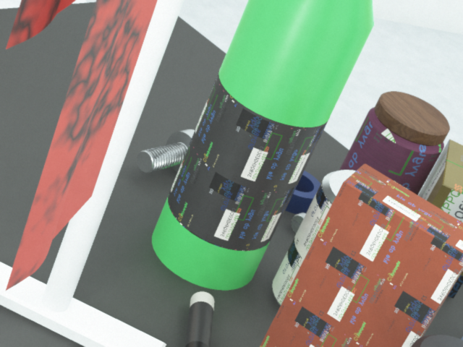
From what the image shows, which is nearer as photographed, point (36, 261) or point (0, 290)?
point (36, 261)

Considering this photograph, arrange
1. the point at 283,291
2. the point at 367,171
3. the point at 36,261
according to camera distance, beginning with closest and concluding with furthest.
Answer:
the point at 36,261 → the point at 367,171 → the point at 283,291

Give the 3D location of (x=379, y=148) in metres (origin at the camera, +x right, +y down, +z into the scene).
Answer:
(0.131, -0.022, 0.954)

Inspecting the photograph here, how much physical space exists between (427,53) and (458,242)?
3285 mm

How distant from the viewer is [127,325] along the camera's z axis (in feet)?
2.430

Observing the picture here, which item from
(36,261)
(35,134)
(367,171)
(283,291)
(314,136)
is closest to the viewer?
(36,261)

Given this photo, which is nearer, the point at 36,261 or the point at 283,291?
the point at 36,261

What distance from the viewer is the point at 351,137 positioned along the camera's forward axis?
3.066 metres

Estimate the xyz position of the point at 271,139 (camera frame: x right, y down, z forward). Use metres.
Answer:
(0.028, -0.024, 0.760)

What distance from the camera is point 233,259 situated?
81.8 centimetres

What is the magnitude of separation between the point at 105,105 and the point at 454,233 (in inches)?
10.33

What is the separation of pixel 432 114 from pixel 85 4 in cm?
41.5

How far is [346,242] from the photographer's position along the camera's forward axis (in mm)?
682

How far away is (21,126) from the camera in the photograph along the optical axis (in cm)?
92.3

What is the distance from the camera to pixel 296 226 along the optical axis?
0.937 m

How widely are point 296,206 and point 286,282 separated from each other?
0.473 ft

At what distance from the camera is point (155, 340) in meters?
0.738

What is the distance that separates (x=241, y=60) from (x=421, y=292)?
20.6 cm

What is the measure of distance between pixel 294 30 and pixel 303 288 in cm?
17.1

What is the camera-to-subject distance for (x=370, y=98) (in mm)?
3343

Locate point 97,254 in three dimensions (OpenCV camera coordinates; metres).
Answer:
(-0.102, 0.062, 0.814)

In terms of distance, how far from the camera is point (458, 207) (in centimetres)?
90.6

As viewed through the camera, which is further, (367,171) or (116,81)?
(367,171)
